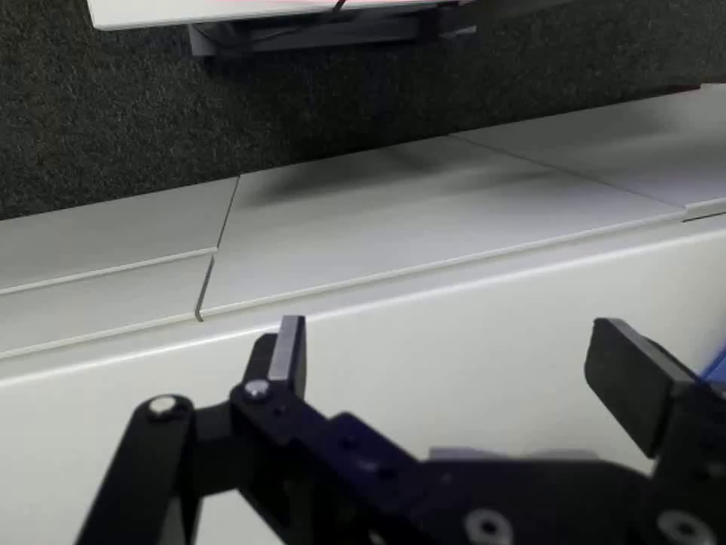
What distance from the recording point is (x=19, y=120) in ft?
3.40

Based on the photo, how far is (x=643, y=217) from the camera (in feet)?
1.51

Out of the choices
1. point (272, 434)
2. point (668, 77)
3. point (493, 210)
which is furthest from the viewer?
point (668, 77)

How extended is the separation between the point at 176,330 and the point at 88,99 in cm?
81.9

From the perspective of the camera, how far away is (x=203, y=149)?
1.11 m

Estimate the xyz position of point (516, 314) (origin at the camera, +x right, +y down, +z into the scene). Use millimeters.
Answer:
(117, 32, 426)

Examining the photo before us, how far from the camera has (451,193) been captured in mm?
651

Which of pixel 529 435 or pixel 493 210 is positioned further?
pixel 493 210

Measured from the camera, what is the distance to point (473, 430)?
45.4cm

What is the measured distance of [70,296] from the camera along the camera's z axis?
20.65 inches

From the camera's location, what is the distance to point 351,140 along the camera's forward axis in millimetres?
1130

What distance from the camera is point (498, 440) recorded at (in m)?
0.46

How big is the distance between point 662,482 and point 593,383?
8.3 centimetres

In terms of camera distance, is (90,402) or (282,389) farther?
(90,402)

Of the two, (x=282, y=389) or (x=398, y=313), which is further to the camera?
(x=398, y=313)

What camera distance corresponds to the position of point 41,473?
1.331 ft

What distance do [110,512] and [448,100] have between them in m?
1.12

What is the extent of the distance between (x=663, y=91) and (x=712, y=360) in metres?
0.90

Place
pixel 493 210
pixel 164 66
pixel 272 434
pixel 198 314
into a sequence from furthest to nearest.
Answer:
1. pixel 164 66
2. pixel 493 210
3. pixel 198 314
4. pixel 272 434

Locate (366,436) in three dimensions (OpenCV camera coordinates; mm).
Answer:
(1, 28, 96)

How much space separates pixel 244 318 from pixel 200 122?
781 mm

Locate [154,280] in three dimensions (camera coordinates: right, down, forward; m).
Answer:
(-0.201, 0.008, 0.530)

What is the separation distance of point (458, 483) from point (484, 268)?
36.0 centimetres
